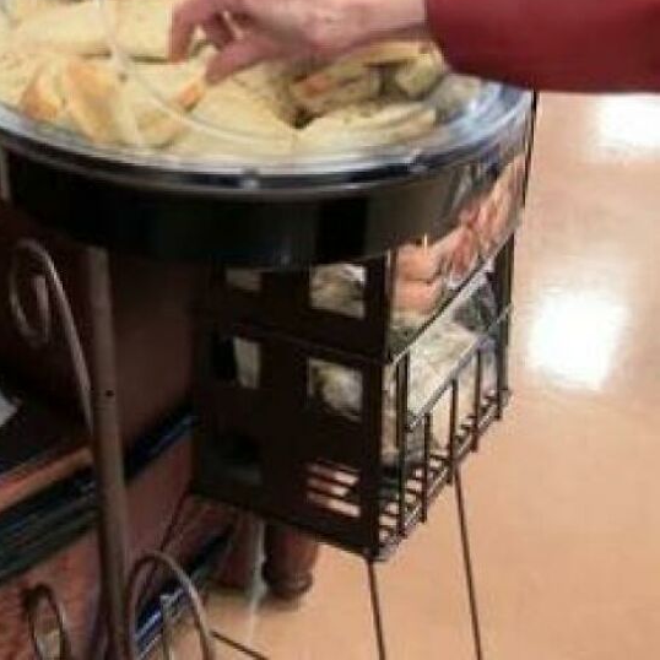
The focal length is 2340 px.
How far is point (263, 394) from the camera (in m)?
1.863
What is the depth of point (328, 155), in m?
1.574
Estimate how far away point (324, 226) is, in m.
1.562
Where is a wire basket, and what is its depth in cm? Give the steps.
Position in the image: (357, 379)
Opposite edges: (212, 498), (524, 168)
Size in pixels = √((524 − 212)² + (498 − 168)²) = 454 px
True size ≈ 35.9 cm
Depth = focal length × true size / size in pixels = 2340 × 35.9 / 454 = 185.0 cm
